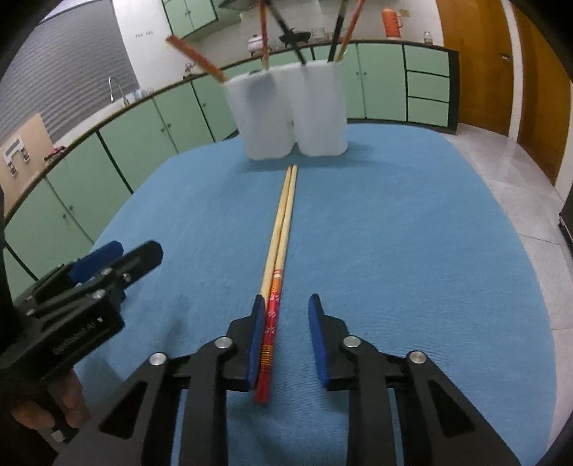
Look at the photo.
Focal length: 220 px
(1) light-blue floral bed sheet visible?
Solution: No.
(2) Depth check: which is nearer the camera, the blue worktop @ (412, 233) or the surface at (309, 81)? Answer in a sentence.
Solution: It looks like the blue worktop @ (412, 233) is nearer.
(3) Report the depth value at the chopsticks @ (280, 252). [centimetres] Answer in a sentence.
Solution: The chopsticks @ (280, 252) sits about 16.6 centimetres away.
